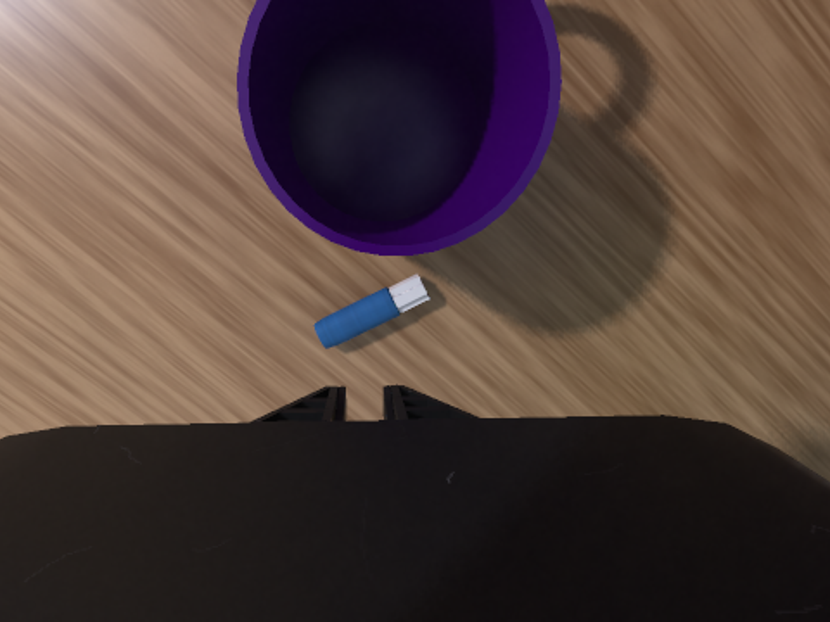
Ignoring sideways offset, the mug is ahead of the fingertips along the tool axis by 10.3 cm.
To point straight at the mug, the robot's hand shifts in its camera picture up.
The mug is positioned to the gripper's right.
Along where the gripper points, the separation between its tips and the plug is 9.4 cm.
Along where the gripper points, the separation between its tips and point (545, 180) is 10.8 cm.
